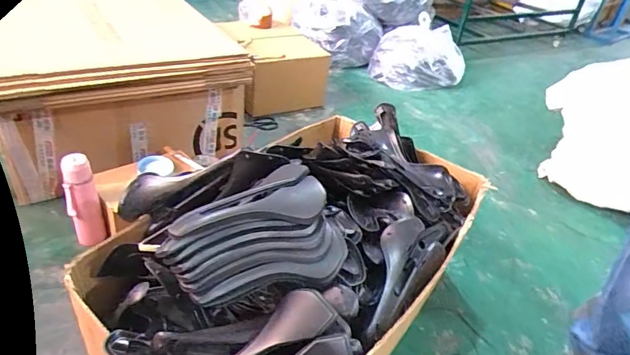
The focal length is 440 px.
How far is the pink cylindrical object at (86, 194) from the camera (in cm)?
110.7
